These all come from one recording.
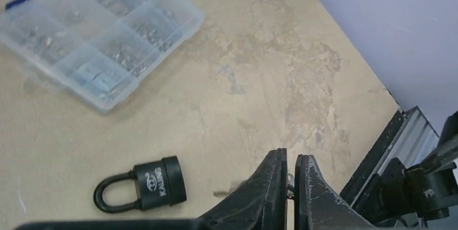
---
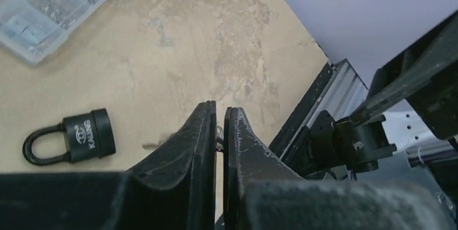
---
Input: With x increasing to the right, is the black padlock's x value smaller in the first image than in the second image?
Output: no
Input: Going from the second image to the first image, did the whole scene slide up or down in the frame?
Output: down
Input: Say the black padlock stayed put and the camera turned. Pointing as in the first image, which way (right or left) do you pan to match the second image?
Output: right
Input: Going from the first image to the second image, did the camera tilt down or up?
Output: down
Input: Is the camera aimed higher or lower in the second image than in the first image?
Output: lower
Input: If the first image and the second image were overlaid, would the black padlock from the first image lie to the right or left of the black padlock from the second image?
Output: right
